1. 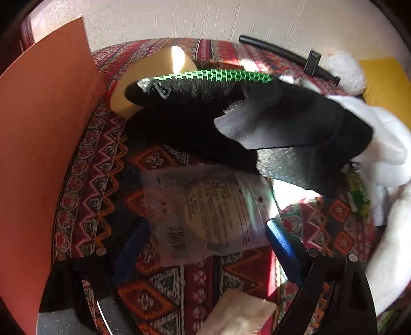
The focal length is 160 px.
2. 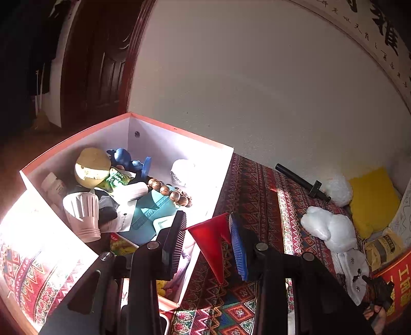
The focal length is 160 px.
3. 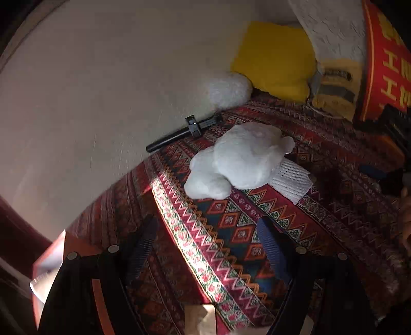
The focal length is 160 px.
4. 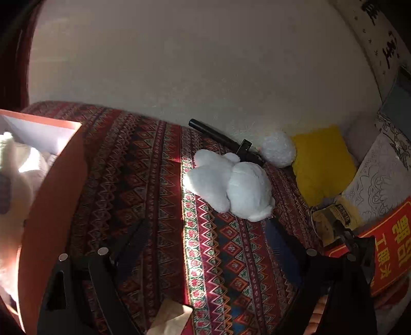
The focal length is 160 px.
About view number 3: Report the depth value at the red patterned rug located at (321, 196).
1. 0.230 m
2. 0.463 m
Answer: 1.
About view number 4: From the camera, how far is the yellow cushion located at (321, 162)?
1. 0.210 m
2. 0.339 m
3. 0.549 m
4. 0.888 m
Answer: 3.
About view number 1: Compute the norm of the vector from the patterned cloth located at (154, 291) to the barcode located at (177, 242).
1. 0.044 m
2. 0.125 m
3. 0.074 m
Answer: 1.
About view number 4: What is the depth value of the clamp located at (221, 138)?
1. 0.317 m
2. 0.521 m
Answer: 2.
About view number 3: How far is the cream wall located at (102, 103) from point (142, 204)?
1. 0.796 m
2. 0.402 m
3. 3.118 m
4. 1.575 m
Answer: 2.
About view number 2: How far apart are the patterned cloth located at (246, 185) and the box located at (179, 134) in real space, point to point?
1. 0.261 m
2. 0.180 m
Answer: 1.
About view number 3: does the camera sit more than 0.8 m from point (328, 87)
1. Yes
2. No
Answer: 2.
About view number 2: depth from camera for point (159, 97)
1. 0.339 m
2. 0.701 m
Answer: 2.
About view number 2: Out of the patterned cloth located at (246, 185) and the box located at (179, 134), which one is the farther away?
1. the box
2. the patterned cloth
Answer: 2.
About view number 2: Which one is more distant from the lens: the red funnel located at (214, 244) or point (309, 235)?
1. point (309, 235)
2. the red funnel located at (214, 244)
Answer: 1.
